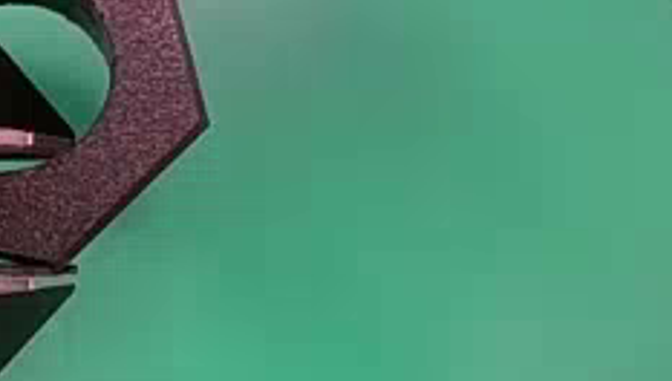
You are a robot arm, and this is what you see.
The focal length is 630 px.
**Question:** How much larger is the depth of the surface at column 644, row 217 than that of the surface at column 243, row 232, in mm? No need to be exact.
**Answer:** 115 millimeters.

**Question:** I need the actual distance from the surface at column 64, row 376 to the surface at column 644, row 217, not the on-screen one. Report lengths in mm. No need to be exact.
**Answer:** 344 millimeters.

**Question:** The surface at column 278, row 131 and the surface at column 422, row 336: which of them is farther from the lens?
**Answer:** The surface at column 422, row 336.

